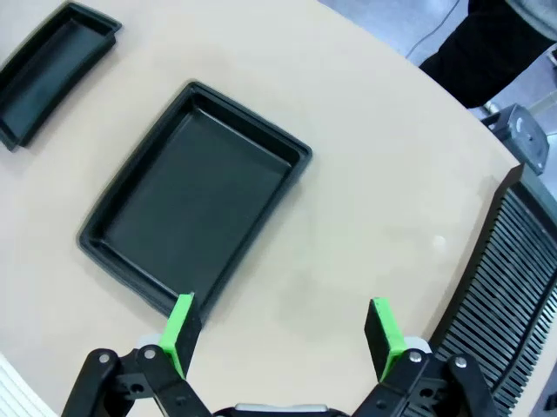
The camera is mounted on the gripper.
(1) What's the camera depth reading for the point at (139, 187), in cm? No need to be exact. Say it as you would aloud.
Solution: twenty-eight centimetres
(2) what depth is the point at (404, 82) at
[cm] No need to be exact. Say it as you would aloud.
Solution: thirty-four centimetres
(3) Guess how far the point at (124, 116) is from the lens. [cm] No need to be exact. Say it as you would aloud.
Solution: twenty-nine centimetres
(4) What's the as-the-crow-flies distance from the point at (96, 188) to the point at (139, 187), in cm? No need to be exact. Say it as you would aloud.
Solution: five centimetres
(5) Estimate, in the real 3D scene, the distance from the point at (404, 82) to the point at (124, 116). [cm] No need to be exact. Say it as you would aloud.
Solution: thirty-three centimetres
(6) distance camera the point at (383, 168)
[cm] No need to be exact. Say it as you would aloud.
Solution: thirty-two centimetres
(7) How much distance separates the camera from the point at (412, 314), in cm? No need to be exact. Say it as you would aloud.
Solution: twenty-nine centimetres
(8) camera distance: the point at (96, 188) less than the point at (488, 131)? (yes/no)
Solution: yes
